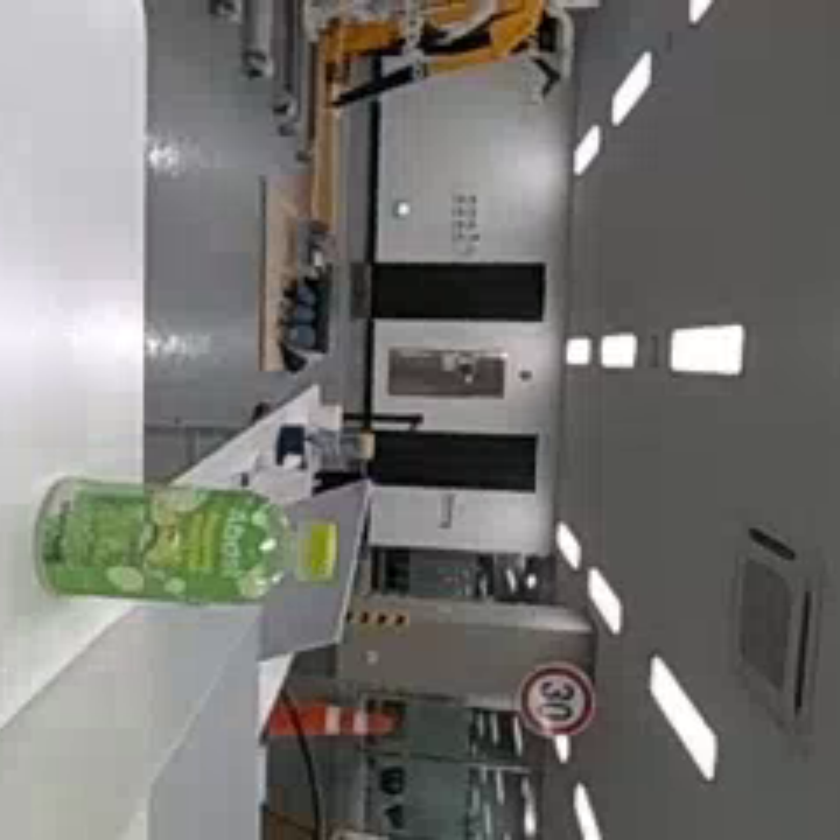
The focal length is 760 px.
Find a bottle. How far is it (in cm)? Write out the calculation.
Location: (138, 540)
Opposite edges: (182, 599), (189, 487)
Size in pixels = √((189 − 182)² + (599 − 487)²) = 112 px
True size ≈ 5.7 cm
Depth = focal length × true size / size in pixels = 760 × 5.7 / 112 = 38.7 cm
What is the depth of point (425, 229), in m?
11.097
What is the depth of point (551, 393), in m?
10.944
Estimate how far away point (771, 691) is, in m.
3.733
